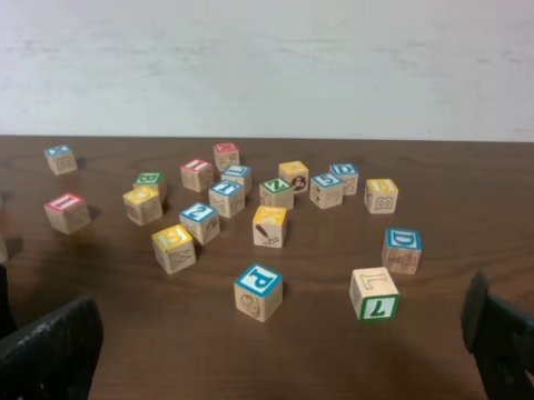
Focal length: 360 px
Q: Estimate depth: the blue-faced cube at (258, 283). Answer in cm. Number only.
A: 29.3
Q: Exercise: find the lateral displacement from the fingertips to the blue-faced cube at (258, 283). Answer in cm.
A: 1.7 to the left
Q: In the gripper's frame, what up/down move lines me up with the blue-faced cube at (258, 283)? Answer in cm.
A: 11.4 down
